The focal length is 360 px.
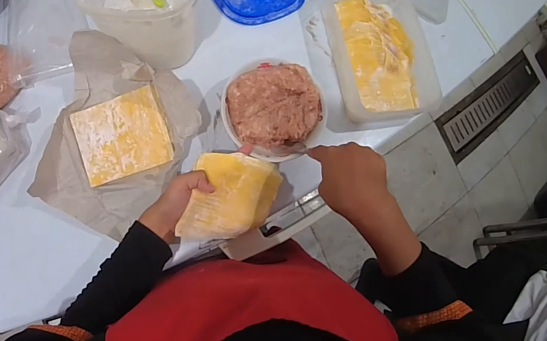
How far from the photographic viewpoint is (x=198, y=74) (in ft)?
1.761

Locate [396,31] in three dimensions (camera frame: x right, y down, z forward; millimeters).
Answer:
(236, -238, 595)

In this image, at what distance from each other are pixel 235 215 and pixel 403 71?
0.365 m

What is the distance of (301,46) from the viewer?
1.893 ft

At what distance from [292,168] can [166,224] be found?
20.9cm

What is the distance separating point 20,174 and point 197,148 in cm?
29.7

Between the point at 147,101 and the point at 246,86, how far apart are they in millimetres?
142

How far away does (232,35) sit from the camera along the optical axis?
561 millimetres

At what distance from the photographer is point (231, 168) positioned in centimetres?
44.2

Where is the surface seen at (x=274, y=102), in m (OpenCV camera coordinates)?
(0.002, -0.097, 0.509)

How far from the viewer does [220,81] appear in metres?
0.544

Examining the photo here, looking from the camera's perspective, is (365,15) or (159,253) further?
(365,15)

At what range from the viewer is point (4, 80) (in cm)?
44.3

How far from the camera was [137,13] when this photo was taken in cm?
34.6

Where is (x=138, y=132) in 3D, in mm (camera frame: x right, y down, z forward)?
(-186, -50, 466)

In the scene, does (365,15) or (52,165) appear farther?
(365,15)

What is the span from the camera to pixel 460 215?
63.89 inches

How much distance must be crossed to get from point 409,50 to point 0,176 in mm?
727

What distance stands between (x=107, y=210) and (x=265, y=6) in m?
0.420

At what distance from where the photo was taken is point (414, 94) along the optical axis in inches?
23.39
